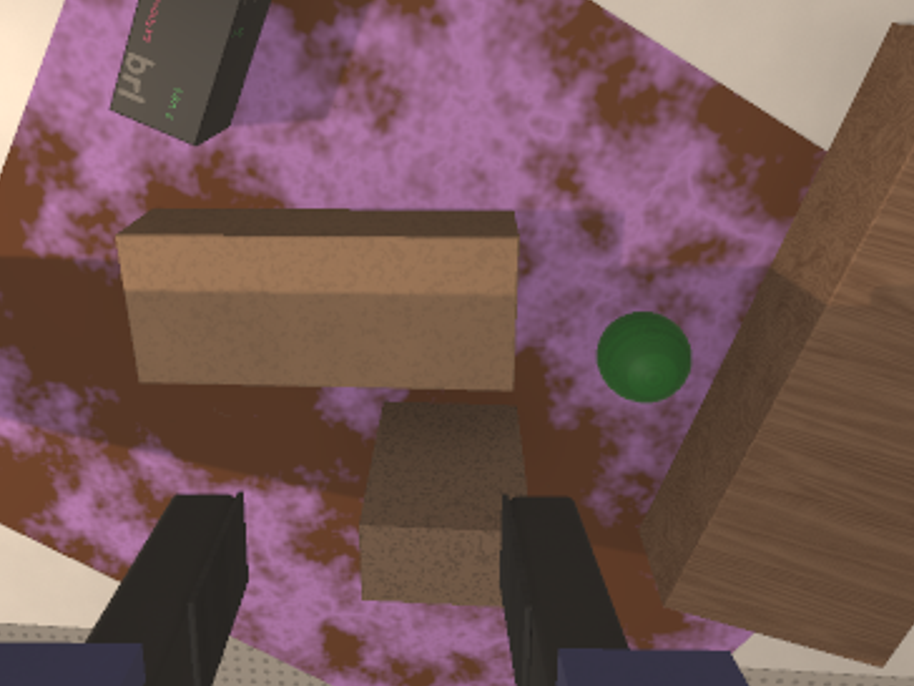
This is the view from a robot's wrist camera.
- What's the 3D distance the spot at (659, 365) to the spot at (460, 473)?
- 93 millimeters
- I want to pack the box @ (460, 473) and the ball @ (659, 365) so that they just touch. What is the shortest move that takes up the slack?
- 44 millimeters
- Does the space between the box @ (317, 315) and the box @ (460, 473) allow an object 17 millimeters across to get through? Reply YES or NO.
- YES
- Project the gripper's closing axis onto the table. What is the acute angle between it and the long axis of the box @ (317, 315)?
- 1 deg
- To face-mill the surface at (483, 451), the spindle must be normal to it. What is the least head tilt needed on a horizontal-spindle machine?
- 0 deg
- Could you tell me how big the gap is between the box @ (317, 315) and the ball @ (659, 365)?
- 37 millimeters
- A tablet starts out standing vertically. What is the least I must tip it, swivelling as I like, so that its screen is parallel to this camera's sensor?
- 64 deg
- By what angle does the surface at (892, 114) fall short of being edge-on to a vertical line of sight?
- 0 deg
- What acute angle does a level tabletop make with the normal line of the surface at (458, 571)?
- 90 deg
